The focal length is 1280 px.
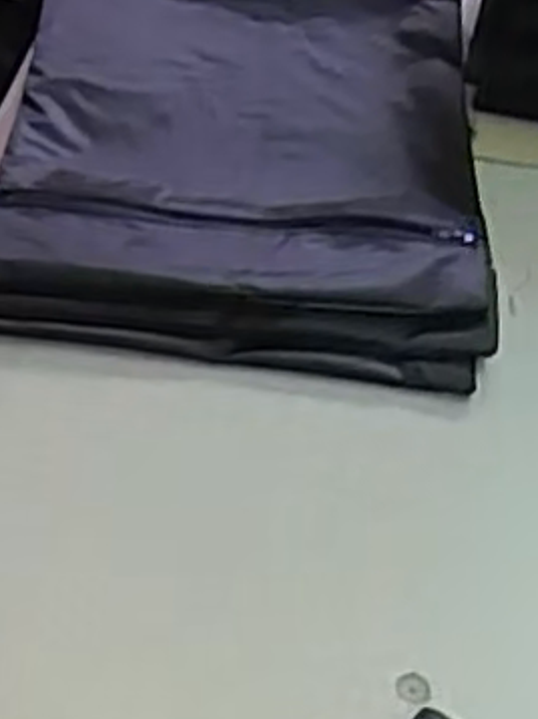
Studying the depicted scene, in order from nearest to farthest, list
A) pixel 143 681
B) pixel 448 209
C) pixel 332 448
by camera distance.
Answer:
1. pixel 143 681
2. pixel 332 448
3. pixel 448 209

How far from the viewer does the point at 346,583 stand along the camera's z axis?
576mm

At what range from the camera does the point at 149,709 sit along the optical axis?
0.529 m

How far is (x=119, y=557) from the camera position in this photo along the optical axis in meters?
0.577

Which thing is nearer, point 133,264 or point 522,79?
point 133,264

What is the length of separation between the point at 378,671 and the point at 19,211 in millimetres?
317

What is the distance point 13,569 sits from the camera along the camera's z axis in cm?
56.7

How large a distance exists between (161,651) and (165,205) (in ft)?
0.867

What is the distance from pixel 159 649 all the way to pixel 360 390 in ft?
0.563

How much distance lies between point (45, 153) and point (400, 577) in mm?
326

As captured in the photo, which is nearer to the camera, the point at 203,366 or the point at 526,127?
the point at 203,366

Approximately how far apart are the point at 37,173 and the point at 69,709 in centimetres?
32.0

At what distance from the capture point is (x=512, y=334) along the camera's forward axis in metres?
0.687

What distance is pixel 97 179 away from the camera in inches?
28.31

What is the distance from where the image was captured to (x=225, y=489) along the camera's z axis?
1.981 feet

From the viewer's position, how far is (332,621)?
1.842ft

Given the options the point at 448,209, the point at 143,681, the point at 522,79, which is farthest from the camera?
the point at 522,79

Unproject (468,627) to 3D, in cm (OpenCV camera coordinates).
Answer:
(8.5, 11.5, 56.0)

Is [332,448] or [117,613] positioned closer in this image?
[117,613]

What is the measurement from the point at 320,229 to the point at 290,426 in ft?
0.403

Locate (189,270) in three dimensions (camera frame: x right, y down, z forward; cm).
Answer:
(-4.2, -4.7, 67.0)

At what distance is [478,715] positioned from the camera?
1.747 ft

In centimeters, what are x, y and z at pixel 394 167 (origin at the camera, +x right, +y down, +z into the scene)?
(7.4, -11.4, 76.6)
